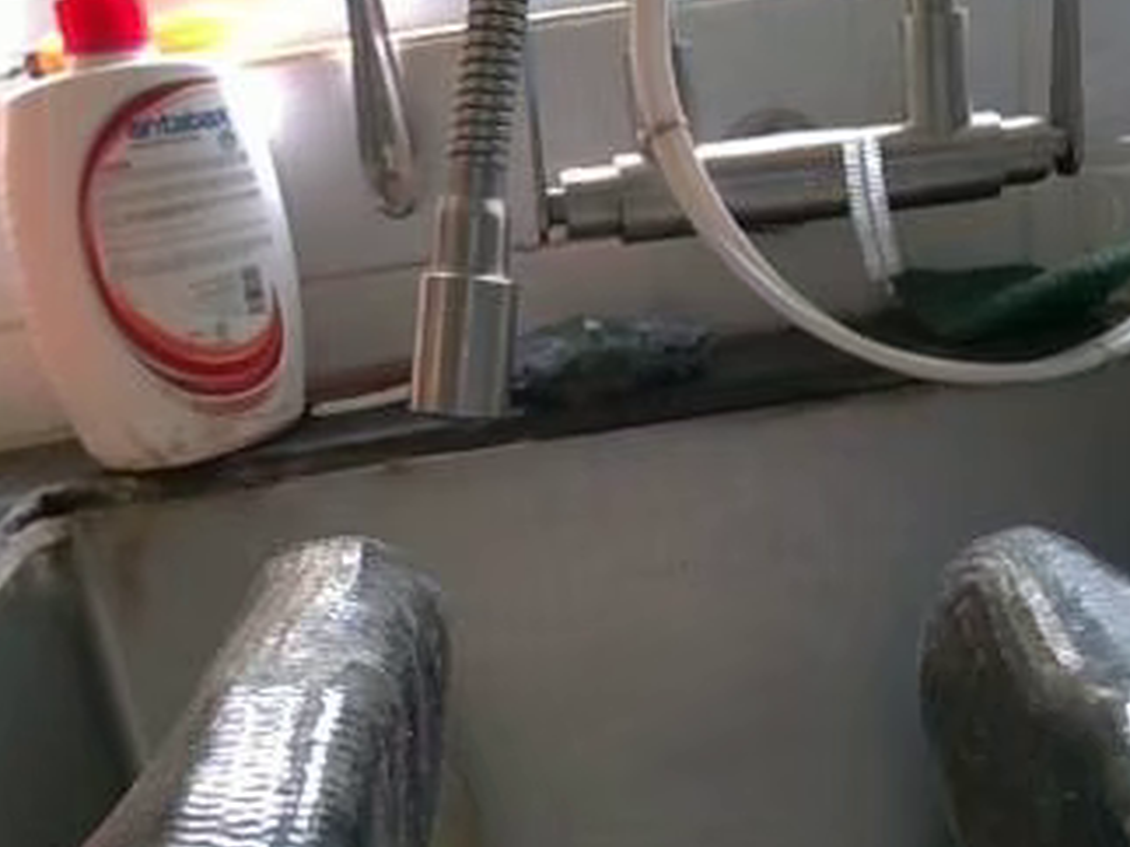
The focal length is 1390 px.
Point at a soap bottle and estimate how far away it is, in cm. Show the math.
Position in the image: (155, 236)
Edge pixels: (4, 195), (257, 140)
Size in the image = sqrt((257 - 4)**2 + (195 - 140)**2) = 259 px
Physical size ~ 8.4 cm
Depth = focal length * physical size / size in the image = 1390 * 8.4 / 259 = 45.1 cm
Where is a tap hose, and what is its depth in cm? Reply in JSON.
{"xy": [502, 12], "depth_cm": 31.2}
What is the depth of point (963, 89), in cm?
47.2
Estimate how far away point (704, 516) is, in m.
0.49
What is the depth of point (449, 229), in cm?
31.5
